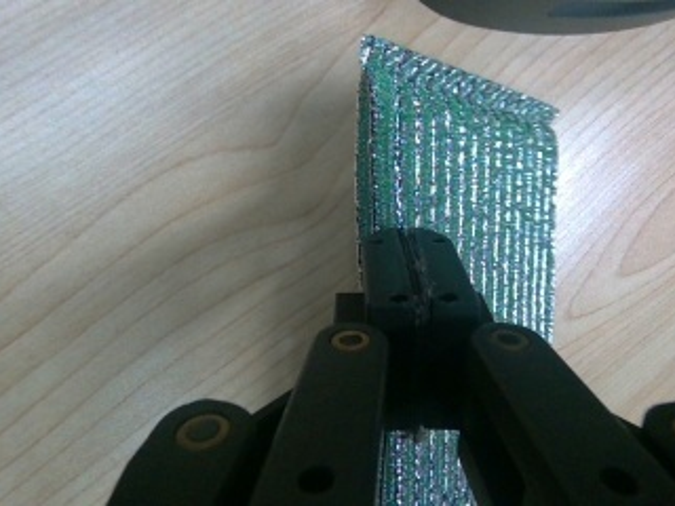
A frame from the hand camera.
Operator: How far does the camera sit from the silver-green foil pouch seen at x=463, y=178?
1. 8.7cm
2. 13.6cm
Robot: 2.
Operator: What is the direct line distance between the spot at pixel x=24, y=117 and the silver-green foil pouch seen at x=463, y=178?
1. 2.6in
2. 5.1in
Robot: 2.
